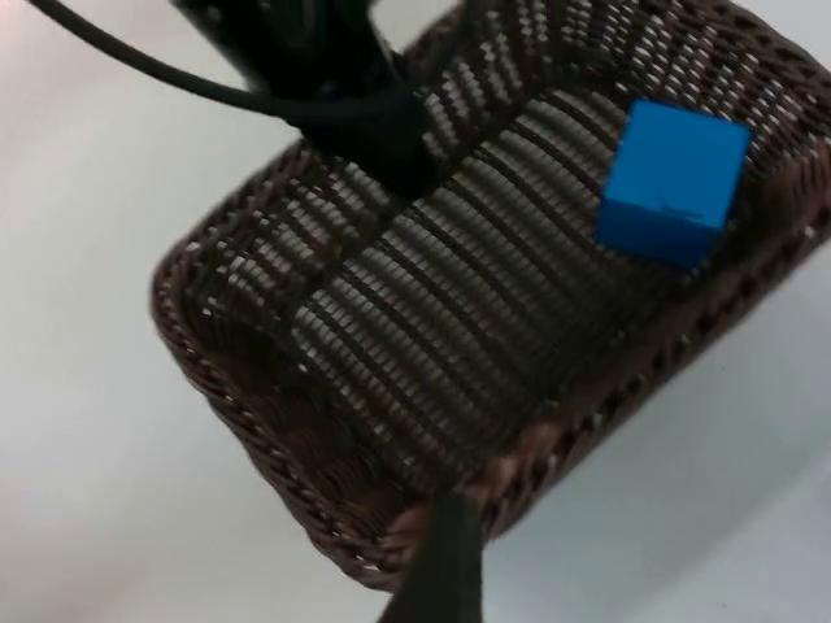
Can you estimate how wide the small blue block located at (x=679, y=158) actually is (mm)?
approx. 58 millimetres
